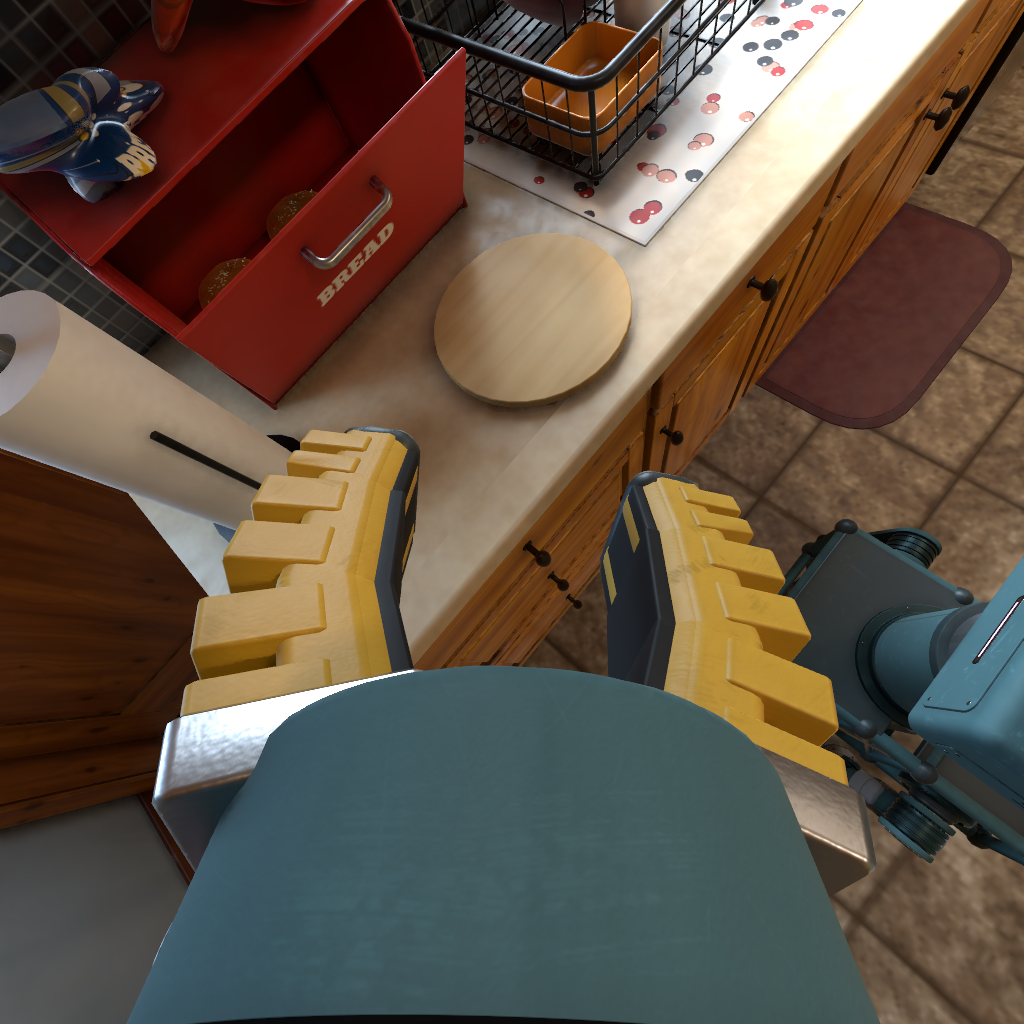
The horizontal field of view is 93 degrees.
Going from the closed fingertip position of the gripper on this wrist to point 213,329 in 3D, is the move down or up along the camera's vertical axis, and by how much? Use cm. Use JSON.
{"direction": "up", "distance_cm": 17.4}

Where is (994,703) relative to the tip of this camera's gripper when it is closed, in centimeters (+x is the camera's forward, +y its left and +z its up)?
(21.1, -32.7, -12.6)

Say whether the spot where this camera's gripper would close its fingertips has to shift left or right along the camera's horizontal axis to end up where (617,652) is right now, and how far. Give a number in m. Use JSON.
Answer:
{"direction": "right", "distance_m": 0.021}

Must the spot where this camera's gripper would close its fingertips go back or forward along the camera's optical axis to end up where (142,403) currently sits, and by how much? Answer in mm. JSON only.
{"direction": "forward", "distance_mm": 275}

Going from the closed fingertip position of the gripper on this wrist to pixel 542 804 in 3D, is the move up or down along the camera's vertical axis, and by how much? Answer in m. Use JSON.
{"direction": "down", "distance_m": 0.018}

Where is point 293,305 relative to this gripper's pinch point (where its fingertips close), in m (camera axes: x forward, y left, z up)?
(0.408, 0.239, 0.228)

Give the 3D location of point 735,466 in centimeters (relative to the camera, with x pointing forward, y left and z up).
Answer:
(141.1, -65.1, 13.3)

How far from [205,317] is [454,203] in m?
0.391

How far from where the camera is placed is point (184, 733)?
50 mm

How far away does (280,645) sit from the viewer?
6.4 cm

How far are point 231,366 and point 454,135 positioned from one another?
0.359m

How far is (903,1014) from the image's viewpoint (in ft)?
3.288

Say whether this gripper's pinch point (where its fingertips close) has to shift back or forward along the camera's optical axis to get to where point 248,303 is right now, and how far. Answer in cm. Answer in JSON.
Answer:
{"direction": "forward", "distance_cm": 34.7}

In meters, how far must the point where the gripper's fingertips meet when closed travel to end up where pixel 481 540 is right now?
0.424

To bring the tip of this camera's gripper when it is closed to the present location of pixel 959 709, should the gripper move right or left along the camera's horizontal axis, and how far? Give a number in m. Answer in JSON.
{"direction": "right", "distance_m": 0.323}

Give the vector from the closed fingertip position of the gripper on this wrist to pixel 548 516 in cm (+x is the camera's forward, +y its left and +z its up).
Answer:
(55.1, -4.9, -0.2)

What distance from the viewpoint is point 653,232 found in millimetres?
609

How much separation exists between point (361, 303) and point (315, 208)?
203 mm

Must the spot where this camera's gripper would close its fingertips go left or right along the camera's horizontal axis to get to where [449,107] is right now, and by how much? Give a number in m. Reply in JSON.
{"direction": "left", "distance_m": 0.066}

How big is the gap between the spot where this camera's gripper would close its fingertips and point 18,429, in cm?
41.4
